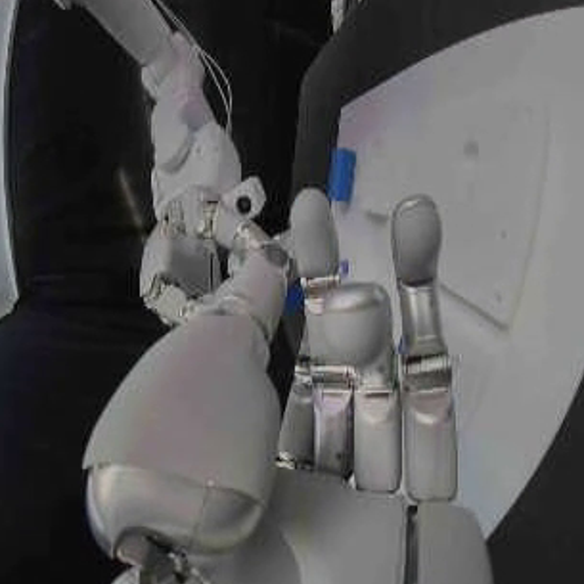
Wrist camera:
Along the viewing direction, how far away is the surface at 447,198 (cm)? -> 19.3
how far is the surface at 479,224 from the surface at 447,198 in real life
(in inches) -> 1.6
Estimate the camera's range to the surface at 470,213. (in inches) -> 6.7
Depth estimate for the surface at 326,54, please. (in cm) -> 46.7
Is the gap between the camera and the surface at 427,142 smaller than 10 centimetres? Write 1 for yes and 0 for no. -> 0
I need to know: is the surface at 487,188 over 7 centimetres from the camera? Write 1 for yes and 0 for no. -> 1
